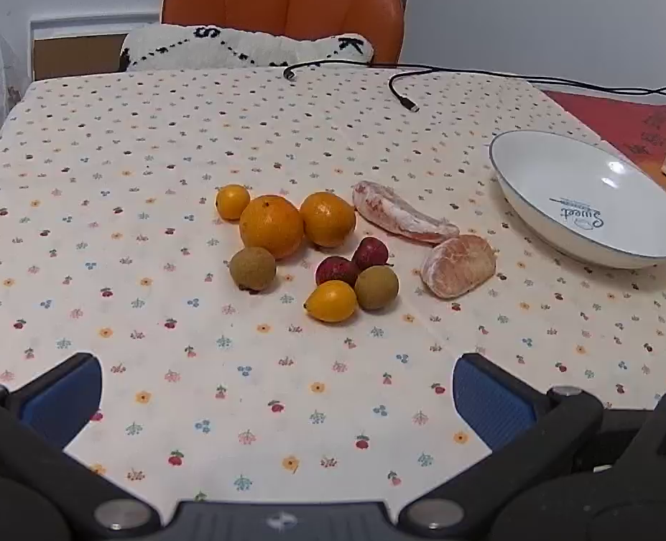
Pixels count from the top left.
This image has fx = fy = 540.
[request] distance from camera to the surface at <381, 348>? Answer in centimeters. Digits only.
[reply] 30.2
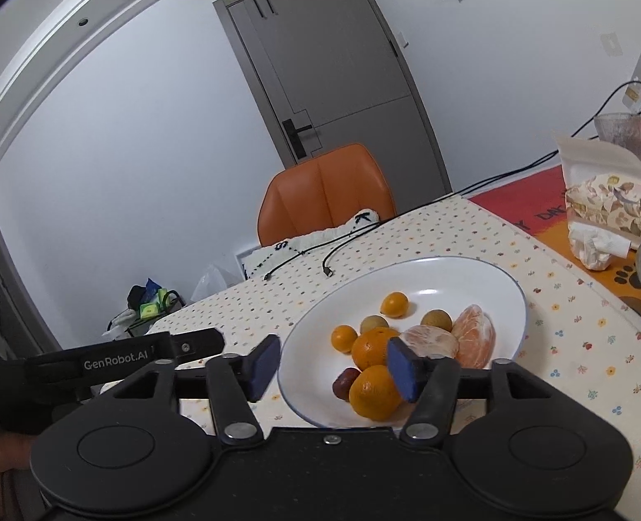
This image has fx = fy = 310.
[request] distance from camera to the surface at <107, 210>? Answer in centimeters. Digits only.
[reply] 171.8
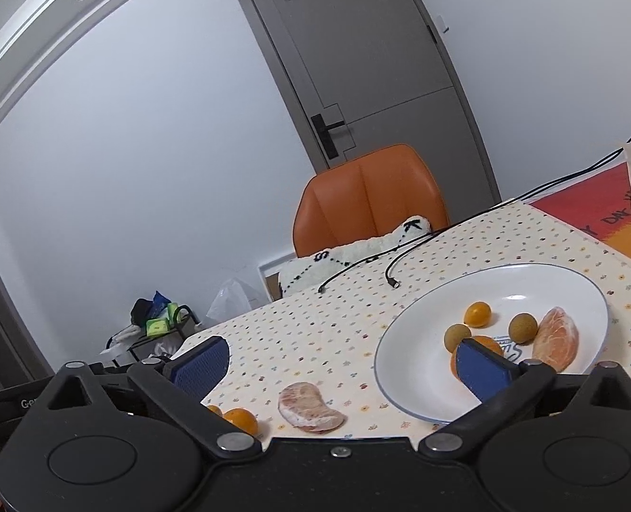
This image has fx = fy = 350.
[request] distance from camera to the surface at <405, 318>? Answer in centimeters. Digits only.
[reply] 34.3
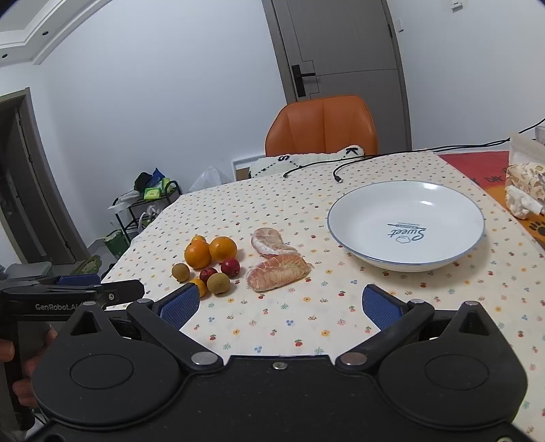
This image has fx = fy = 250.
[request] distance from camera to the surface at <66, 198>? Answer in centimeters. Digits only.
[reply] 207.1
